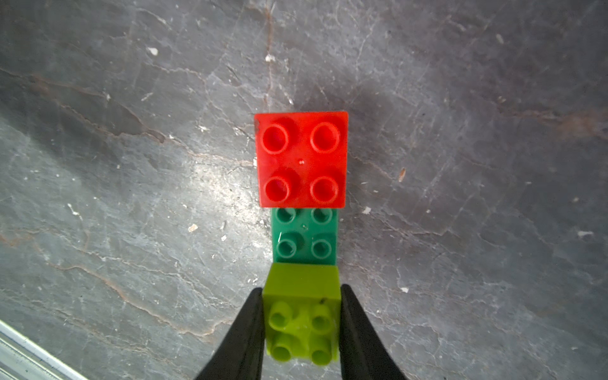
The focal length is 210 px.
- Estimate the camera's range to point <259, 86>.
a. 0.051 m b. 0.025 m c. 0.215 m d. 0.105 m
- d. 0.105 m
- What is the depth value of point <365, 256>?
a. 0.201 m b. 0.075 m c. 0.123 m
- c. 0.123 m
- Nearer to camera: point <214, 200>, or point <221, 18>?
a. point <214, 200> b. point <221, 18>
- b. point <221, 18>
